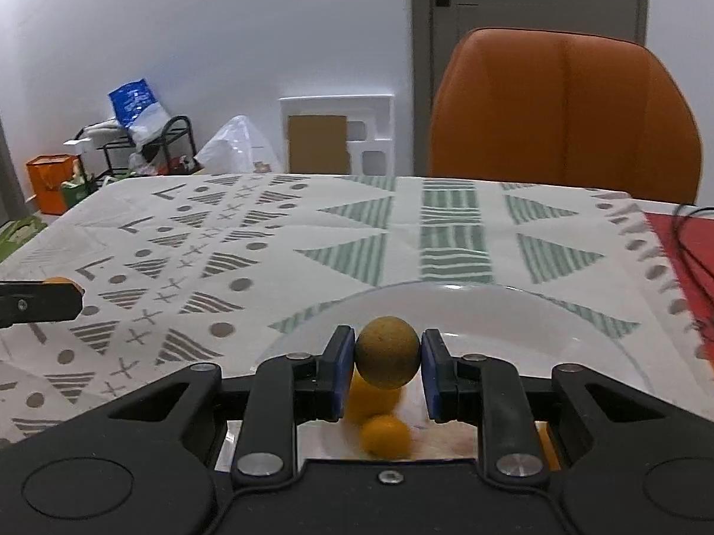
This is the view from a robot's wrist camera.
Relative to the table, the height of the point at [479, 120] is 20 mm.
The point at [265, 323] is 0 mm above the table.
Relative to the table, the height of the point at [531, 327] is 24 mm.
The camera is 196 mm above the table.
